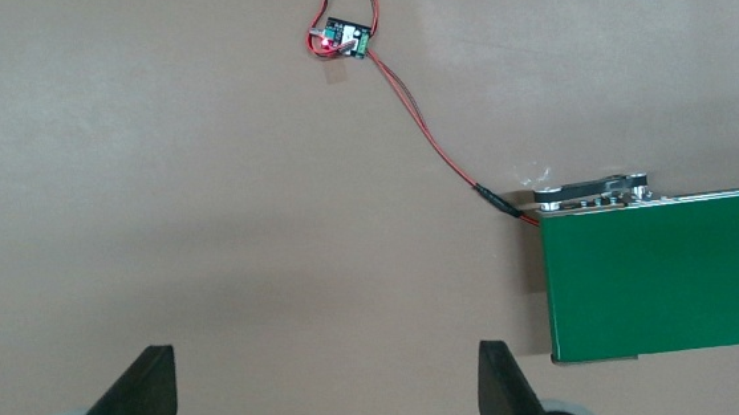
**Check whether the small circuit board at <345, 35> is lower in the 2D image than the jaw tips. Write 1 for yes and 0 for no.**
0

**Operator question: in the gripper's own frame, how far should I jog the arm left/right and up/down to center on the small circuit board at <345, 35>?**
left by 0.009 m / up by 0.164 m

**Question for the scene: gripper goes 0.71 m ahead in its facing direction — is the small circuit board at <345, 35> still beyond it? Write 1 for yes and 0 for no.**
0

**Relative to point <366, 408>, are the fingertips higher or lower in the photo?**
higher

